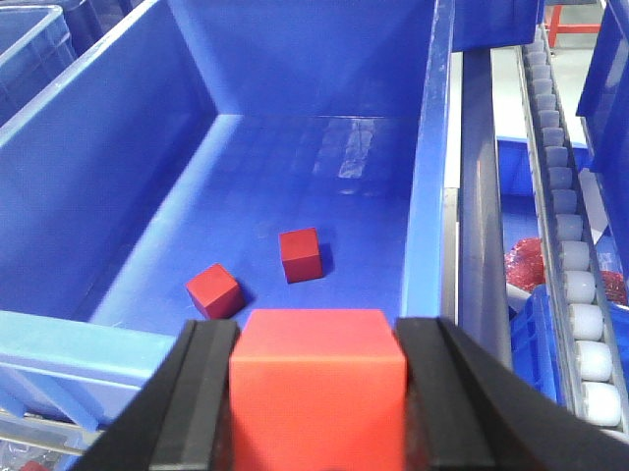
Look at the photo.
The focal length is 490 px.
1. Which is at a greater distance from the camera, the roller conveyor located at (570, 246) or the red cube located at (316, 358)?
The roller conveyor is the more distant one.
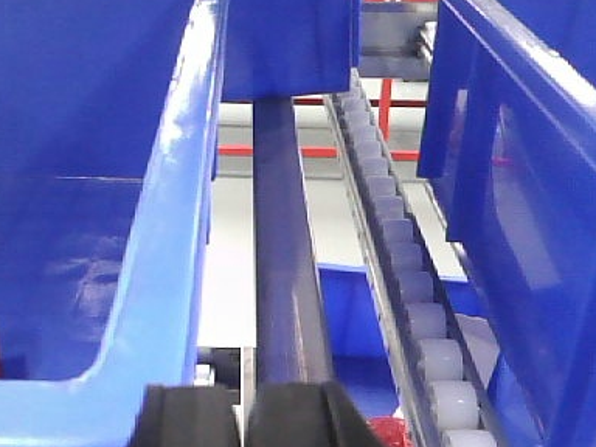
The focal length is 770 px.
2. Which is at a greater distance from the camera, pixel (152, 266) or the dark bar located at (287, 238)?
The dark bar located at (287, 238) is the more distant one.
